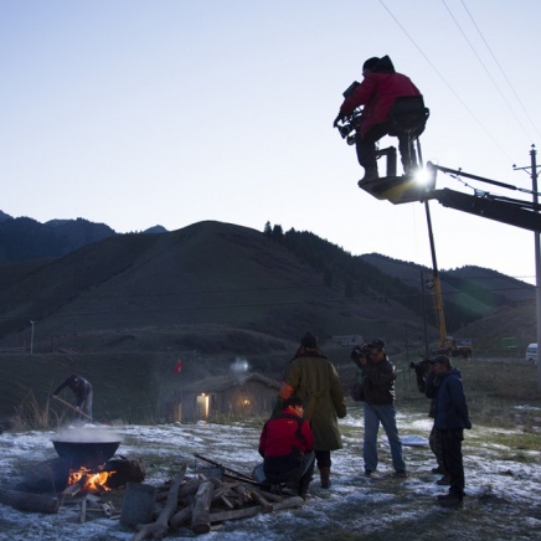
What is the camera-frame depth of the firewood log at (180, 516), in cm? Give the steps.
Opposite edges: (169, 524), (192, 511)
Real size across the view ≈ 27.3 cm
Size in the image = √((192 − 169)² + (524 − 511)²) = 26 px
Focal length ≈ 550 px
Distance from the camera = focal length × real size / size in the image = 550 × 27.3 / 26 = 577.5 cm
